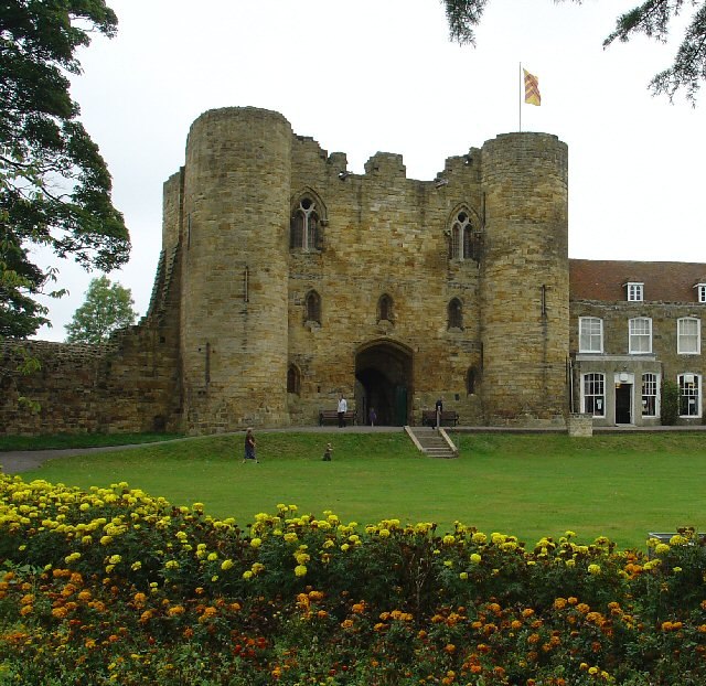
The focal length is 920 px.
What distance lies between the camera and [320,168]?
35.9m

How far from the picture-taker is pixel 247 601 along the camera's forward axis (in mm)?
8117

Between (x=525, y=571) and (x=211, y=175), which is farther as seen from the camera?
(x=211, y=175)

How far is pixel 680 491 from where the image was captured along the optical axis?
61.0 feet

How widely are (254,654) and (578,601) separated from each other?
2832mm

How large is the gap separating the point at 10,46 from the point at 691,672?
967 inches

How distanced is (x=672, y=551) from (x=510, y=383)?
2820 cm

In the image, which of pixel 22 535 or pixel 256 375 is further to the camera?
pixel 256 375

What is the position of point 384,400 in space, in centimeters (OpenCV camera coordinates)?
(137, 253, 4006)

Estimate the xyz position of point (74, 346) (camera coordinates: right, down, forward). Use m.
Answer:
(-10.29, 0.14, 33.88)

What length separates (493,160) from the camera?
37.0 m

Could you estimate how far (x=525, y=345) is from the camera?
36.0 metres

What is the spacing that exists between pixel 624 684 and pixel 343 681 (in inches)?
81.2

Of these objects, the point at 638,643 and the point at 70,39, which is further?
the point at 70,39

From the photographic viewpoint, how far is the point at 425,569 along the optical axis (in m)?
8.30

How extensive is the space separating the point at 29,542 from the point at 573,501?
10.2 metres

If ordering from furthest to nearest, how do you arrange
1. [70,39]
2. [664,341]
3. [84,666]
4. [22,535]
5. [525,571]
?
[664,341], [70,39], [22,535], [525,571], [84,666]

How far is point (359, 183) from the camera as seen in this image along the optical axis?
3644 centimetres

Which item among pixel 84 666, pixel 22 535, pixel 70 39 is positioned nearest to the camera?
pixel 84 666

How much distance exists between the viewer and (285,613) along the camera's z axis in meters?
7.95

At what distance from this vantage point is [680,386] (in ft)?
137

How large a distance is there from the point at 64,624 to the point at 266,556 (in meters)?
1.85

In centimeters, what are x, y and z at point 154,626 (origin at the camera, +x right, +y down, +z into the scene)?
(-170, 243, 786)
